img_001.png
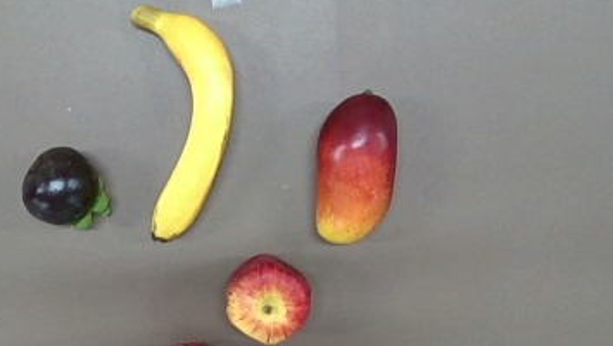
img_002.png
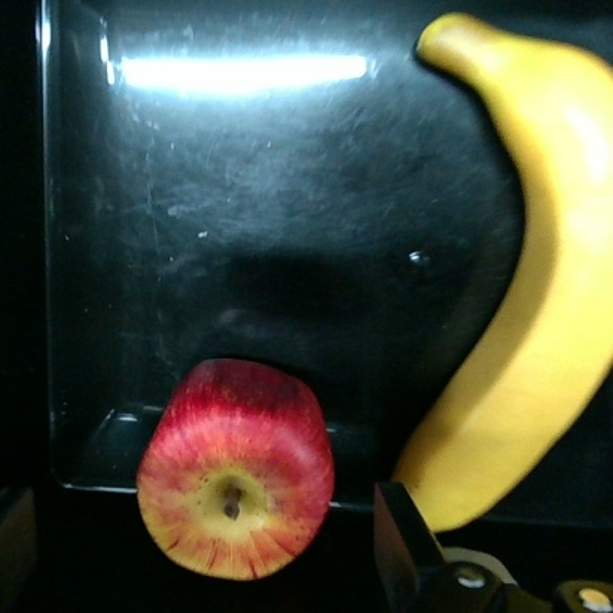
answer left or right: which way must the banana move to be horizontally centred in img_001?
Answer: right
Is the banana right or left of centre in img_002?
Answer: right
